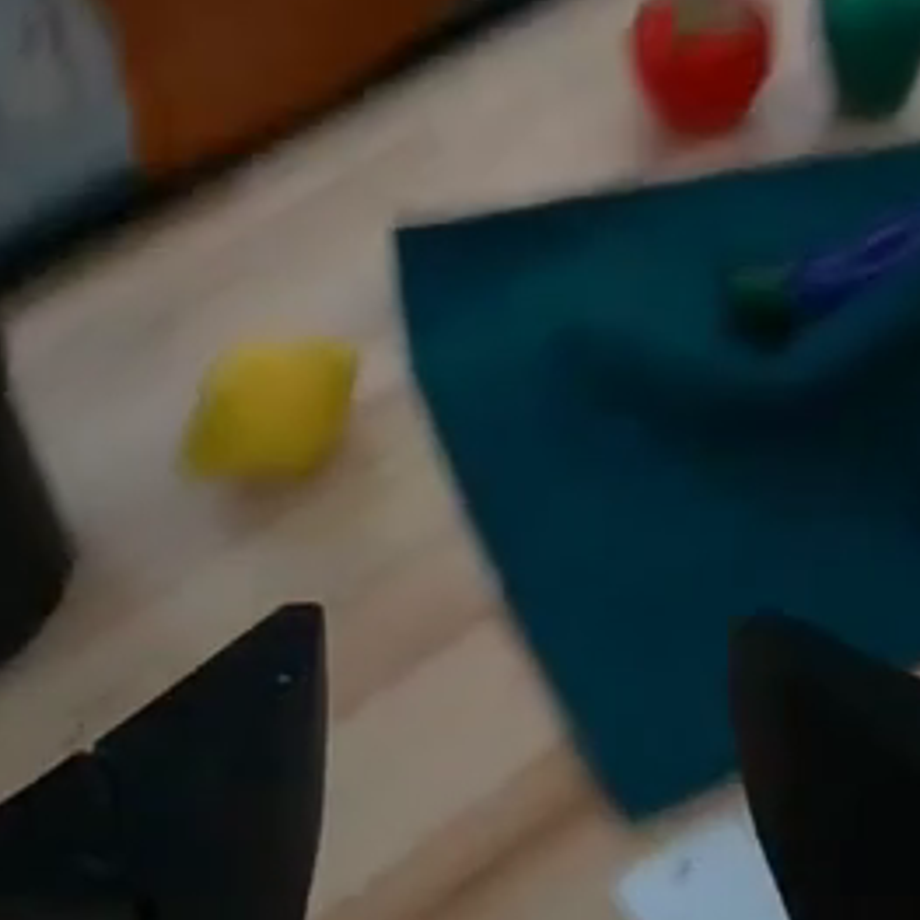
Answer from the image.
Q: Which way should the camera pan to push the yellow toy lemon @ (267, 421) out of the frame as quickly as possible: left or right?
A: Right.
Q: Would tapping the dark teal cloth @ (711, 480) from the right move it closer to the middle of the image?
A: Yes.
Q: The red toy tomato @ (704, 22) sits toward which compass direction, east or west, if this photo was taken with the camera level and looking north?
A: East.
Q: If a gripper meant to grasp the rightmost of the red toy tomato @ (704, 22) or the yellow toy lemon in the image slipped onto the other one, which did it end up grasping?
A: The yellow toy lemon.
Q: Is the dark teal cloth @ (711, 480) closer to the left or right edge of the photo?
A: Right.
